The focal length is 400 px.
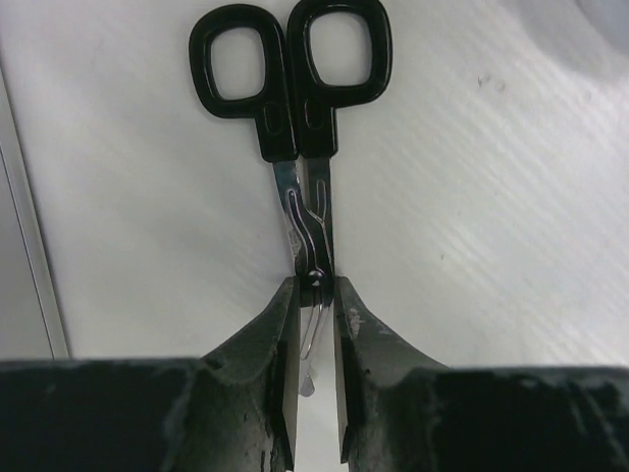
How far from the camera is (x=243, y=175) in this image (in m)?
0.138

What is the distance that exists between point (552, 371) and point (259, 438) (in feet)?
0.137

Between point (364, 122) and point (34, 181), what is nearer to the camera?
point (364, 122)

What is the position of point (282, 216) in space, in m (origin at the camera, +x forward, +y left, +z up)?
(0.141, 0.011, 0.007)

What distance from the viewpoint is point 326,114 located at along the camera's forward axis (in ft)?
0.403

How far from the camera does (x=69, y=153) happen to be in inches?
5.72

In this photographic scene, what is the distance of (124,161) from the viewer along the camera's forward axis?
0.143m

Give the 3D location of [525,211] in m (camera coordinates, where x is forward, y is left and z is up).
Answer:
(0.127, -0.069, 0.008)

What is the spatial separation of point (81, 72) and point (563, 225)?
0.168 metres

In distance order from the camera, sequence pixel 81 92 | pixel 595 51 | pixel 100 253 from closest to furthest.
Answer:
pixel 595 51, pixel 81 92, pixel 100 253

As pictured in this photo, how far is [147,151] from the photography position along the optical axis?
5.52 inches

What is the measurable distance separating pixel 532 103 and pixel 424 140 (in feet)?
0.107

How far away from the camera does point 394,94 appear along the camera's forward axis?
0.120 meters

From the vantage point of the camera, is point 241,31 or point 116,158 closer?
point 241,31

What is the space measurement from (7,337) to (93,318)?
0.030 m

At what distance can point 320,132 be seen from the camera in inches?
4.93

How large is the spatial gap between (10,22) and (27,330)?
112 millimetres

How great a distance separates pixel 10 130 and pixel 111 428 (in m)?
0.153

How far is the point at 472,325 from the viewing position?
146 mm

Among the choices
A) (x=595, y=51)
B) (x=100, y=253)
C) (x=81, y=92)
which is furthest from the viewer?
(x=100, y=253)

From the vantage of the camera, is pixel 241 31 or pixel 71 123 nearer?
pixel 241 31

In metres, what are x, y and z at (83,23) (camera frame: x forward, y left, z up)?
(0.127, 0.074, 0.068)

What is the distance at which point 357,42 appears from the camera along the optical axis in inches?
4.57
